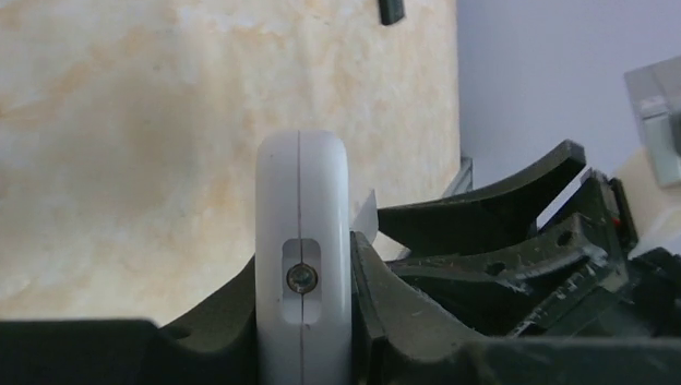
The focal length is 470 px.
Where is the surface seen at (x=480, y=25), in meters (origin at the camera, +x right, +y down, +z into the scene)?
(0.216, -0.258, 0.733)

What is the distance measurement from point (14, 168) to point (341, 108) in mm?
258

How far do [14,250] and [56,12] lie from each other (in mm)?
89

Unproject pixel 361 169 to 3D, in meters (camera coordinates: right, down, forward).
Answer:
(0.019, -0.021, 0.428)

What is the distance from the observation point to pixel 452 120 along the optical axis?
710 millimetres

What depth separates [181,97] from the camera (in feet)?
0.75

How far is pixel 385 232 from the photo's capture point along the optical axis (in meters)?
0.29

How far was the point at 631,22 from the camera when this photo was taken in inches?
25.64

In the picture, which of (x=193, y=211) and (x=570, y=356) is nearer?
(x=570, y=356)

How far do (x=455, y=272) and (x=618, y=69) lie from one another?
1.987 ft

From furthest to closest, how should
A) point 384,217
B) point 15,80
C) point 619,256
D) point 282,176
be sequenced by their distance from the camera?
point 384,217
point 619,256
point 15,80
point 282,176

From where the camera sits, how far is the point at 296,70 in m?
0.32

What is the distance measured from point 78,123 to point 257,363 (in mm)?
143

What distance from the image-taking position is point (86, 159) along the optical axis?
186 millimetres

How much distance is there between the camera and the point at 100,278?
19.6 cm

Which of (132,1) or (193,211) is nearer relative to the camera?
(132,1)

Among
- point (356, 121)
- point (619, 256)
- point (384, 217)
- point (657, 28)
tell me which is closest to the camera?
point (619, 256)

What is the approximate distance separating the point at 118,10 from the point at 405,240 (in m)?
0.20

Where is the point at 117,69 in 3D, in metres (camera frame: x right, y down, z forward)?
(-0.095, -0.053, 0.195)

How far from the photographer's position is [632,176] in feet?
0.72

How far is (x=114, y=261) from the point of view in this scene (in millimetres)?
201

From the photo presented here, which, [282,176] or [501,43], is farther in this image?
[501,43]

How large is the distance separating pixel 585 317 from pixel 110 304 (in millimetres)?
206
